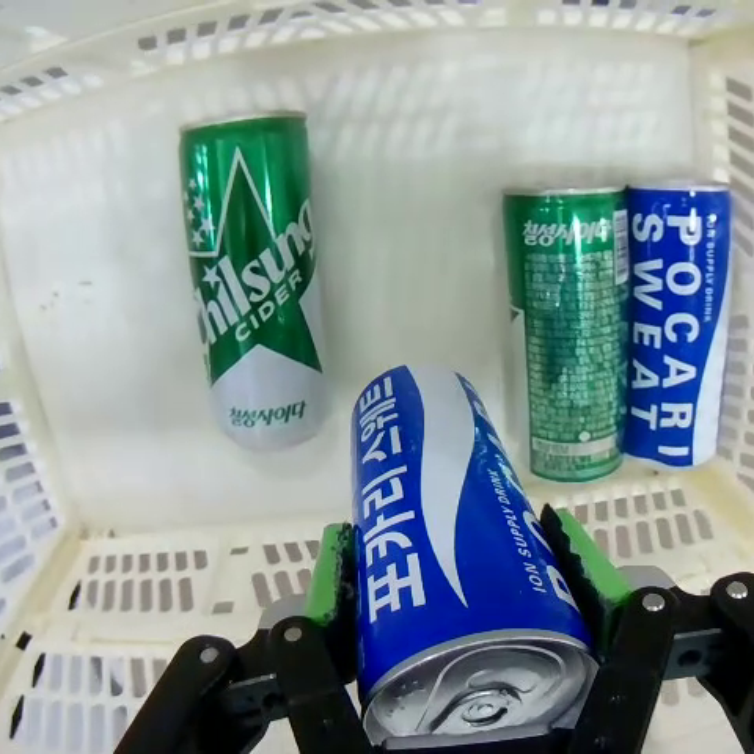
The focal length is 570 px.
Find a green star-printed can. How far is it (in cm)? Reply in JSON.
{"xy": [253, 283], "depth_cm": 20.3}
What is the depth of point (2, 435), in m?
0.23
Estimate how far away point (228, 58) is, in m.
0.21
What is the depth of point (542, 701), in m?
0.11
